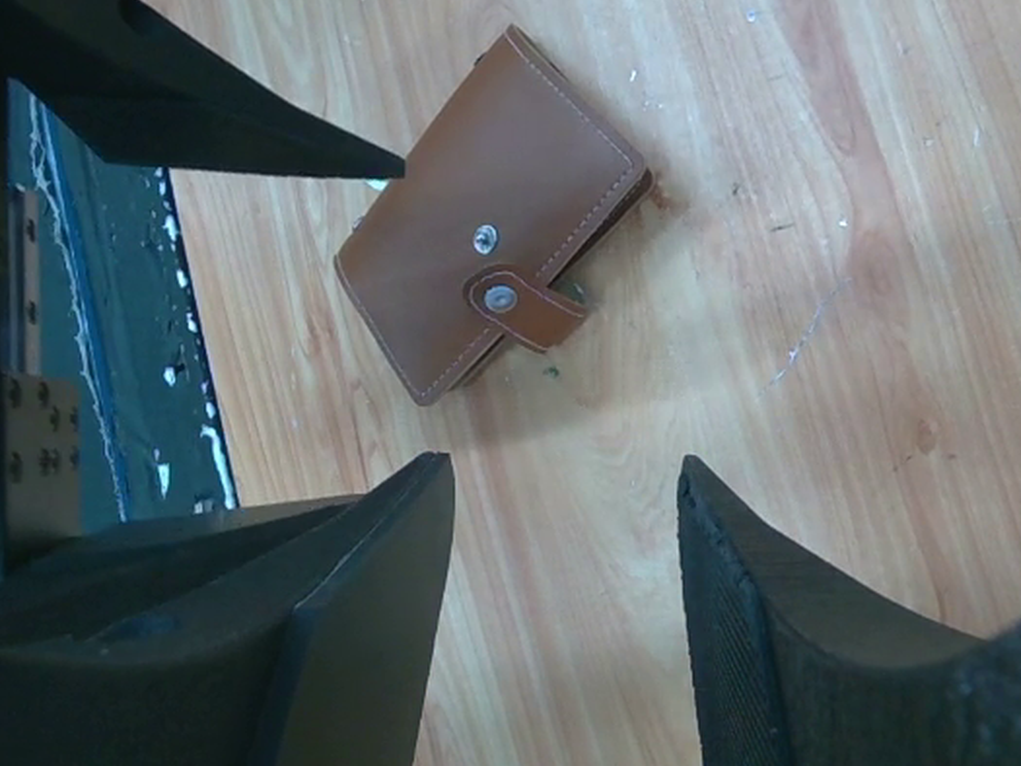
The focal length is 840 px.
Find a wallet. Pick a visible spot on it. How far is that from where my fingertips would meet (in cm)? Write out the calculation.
Where the fingertips would meet: pixel (557, 475), depth: about 14.9 cm
Wallet: pixel (528, 175), depth: about 25.5 cm
Forward = object depth - fingertip depth = 25.5 - 14.9 = 10.6 cm
Right of the fingertips: about -1.3 cm
Down from the fingertips: about -7.7 cm
Distance = sqrt(forward^2 + right^2 + down^2) = sqrt(10.6^2 + (-1.3)^2 + (-7.7)^2) = 13.2 cm
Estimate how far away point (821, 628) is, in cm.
7.4
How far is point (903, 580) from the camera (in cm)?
23.2
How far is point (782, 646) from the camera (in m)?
0.068
